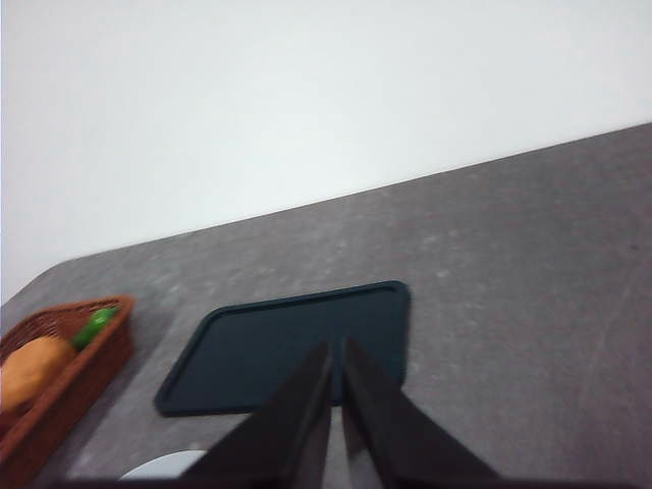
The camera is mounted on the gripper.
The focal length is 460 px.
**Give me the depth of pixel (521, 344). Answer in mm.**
Depth: 395 millimeters.

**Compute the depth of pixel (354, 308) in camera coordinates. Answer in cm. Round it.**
Roughly 51 centimeters.

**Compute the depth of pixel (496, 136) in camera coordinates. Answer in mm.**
Its depth is about 703 millimeters.

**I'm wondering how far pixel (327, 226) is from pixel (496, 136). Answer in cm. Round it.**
That's roughly 29 centimeters.

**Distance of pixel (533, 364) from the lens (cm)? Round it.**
It's 37 centimeters away.

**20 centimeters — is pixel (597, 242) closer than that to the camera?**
no

